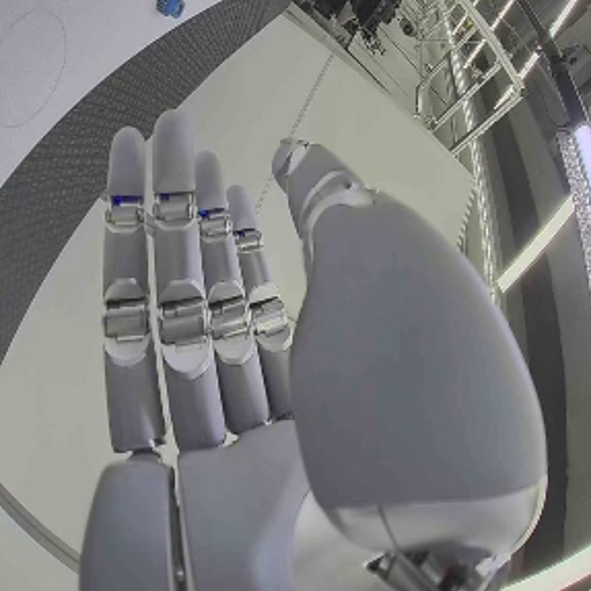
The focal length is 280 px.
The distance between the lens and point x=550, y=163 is 159.6 centimeters.
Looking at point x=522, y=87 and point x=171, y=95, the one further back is point x=522, y=87.
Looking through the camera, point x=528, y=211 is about 180.9 centimeters away.
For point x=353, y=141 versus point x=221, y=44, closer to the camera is point x=221, y=44.
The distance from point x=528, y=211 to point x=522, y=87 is 139.6 centimeters.
